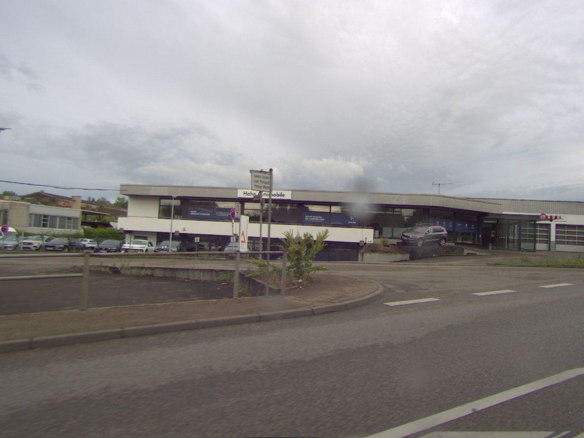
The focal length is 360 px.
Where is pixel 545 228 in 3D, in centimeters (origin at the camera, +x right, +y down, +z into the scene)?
(2933, 103, 4241)

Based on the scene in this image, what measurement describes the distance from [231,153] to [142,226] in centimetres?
2791

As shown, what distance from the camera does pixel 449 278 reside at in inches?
435

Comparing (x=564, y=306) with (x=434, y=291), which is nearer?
(x=564, y=306)

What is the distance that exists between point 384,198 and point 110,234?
2037 inches

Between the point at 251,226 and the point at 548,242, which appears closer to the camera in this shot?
the point at 251,226

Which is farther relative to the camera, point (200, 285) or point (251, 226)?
point (251, 226)

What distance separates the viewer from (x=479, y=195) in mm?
43288

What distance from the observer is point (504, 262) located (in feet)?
55.5

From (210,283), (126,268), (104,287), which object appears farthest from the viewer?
(126,268)

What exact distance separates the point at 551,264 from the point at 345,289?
43.9 feet

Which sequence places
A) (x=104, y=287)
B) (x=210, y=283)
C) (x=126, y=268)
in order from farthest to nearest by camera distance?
(x=126, y=268) → (x=210, y=283) → (x=104, y=287)

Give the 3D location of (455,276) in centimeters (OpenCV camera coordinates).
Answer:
(515, 174, 1143)

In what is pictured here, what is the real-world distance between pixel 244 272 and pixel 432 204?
2828 centimetres

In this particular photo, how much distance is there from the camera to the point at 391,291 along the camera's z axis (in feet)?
27.6

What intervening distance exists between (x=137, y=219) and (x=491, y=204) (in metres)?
35.3

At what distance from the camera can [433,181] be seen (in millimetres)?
44062

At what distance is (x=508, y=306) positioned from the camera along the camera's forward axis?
697 centimetres

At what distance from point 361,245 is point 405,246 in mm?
3600

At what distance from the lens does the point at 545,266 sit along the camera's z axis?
1479 centimetres

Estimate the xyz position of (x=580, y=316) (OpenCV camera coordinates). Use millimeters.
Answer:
(4964, 1611, 6302)

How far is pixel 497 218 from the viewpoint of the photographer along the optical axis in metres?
40.5

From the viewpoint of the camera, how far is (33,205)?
5882 centimetres
